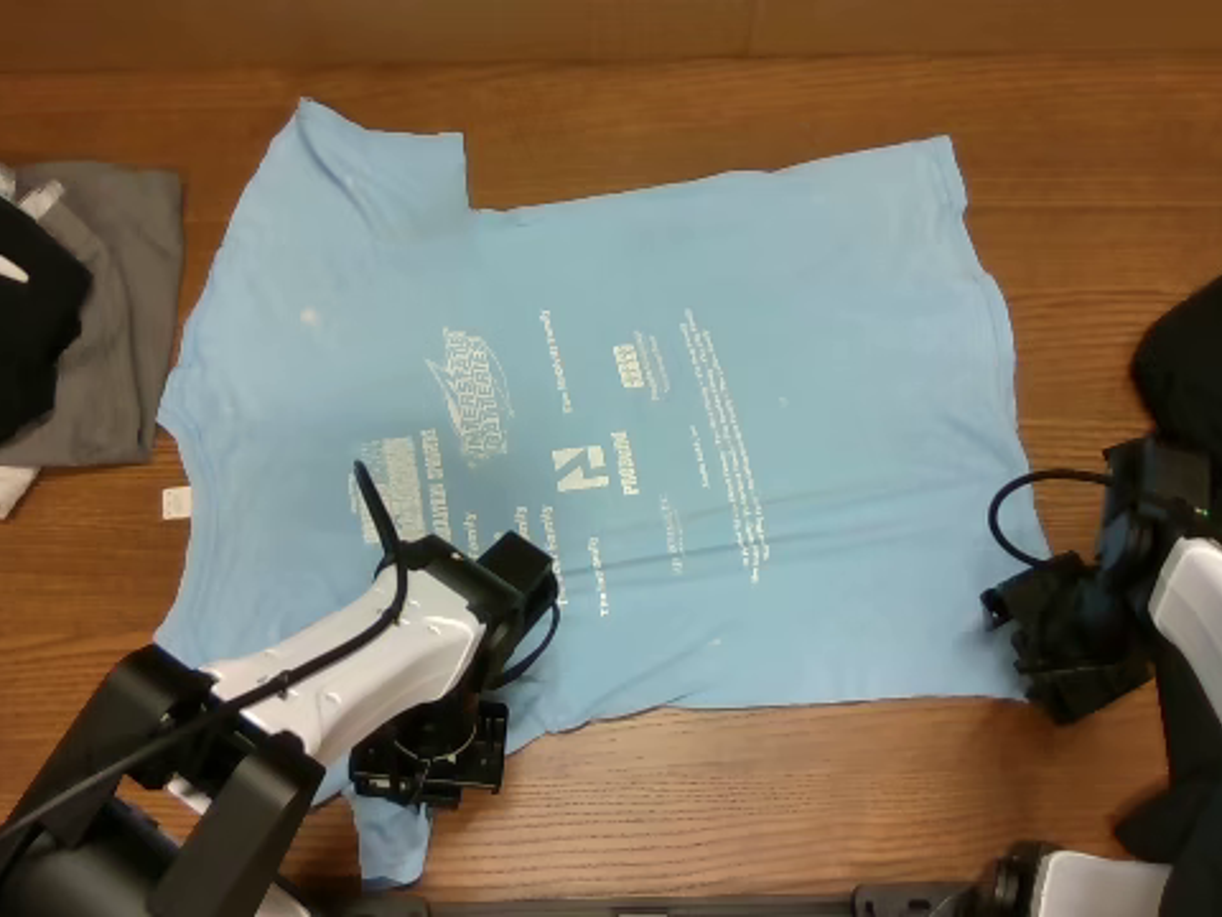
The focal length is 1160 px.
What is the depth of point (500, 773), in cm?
77.1
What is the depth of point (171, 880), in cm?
43.3
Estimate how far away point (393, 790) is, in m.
0.77
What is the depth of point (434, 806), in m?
0.78
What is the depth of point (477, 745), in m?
0.78
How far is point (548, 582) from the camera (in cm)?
76.5
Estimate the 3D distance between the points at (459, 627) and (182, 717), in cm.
16.2
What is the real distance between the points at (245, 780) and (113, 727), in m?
0.06
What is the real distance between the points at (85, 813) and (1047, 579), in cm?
63.8
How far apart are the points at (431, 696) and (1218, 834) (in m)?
0.37
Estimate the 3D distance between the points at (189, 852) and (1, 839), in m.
0.08
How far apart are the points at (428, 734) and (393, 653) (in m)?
0.20
